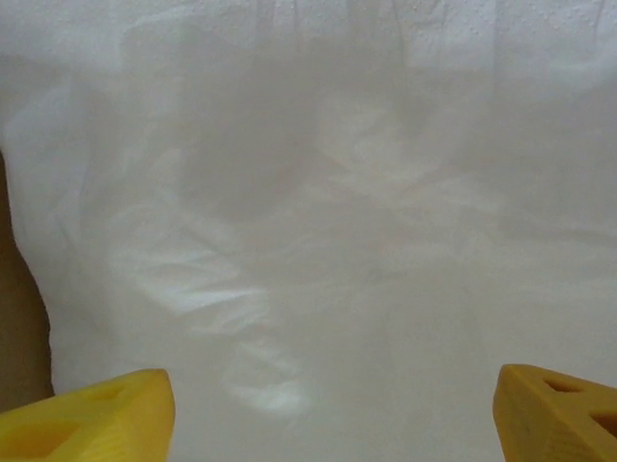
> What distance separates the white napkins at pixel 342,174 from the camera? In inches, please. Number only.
4.8
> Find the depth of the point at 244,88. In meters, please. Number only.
0.119
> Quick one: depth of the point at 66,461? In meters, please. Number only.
0.062
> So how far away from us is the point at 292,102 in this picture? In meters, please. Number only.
0.118
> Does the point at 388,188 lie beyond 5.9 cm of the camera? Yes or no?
yes
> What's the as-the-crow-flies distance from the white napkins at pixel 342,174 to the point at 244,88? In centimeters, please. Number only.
3.4
